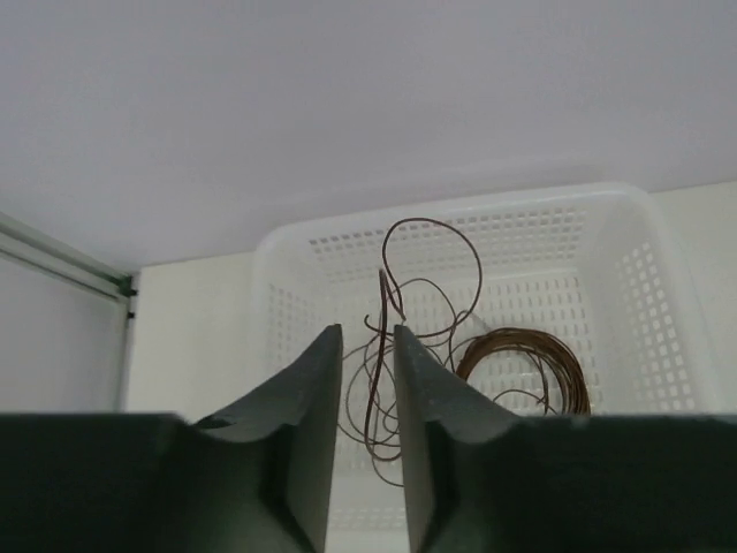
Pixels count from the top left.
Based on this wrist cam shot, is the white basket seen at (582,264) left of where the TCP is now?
No
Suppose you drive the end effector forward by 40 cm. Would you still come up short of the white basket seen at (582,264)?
No
